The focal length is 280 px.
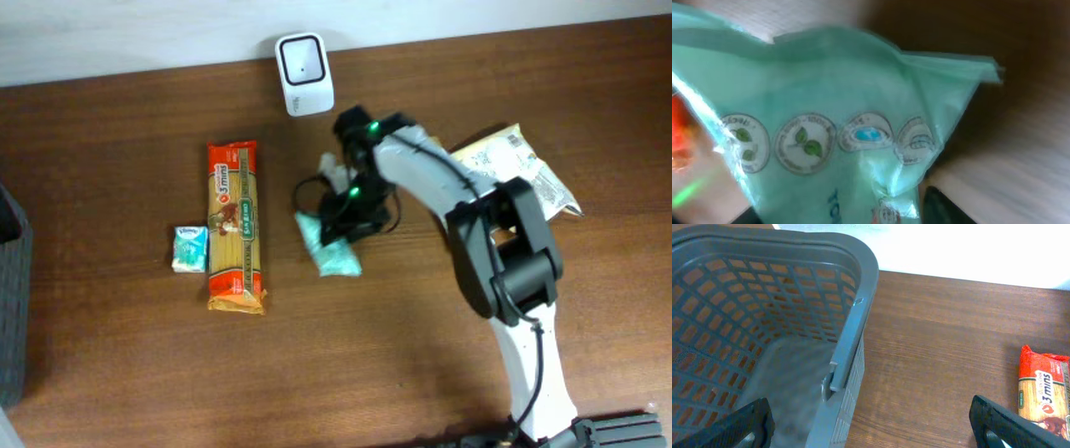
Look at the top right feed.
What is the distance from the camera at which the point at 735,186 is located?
197 millimetres

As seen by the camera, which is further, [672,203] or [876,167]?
[672,203]

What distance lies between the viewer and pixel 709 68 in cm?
6.1

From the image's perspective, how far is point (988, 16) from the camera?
69mm

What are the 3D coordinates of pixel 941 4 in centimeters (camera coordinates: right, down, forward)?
(1.8, -2.8, 7.2)

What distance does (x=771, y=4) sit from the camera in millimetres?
98

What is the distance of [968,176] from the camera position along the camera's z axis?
0.315ft

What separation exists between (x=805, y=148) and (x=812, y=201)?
0.014 m

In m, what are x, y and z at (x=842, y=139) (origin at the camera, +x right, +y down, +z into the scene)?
(-0.007, 0.007, 0.069)

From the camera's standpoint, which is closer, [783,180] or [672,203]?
[783,180]

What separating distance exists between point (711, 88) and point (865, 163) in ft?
0.135

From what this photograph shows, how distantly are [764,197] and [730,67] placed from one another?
0.032 m

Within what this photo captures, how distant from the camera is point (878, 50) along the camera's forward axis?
0.257ft

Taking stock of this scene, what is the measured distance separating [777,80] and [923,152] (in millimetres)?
43

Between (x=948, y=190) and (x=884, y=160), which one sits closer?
(x=884, y=160)

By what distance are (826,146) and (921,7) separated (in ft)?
0.147

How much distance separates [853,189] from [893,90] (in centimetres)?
2.8

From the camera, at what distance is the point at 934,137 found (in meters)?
0.079

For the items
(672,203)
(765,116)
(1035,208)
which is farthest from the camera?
(672,203)

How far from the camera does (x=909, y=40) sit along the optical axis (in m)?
0.081

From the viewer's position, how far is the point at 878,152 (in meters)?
0.074

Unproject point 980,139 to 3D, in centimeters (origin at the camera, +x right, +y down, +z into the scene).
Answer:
(3.3, 0.8, 8.7)

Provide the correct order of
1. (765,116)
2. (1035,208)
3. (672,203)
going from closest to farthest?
(765,116) < (1035,208) < (672,203)
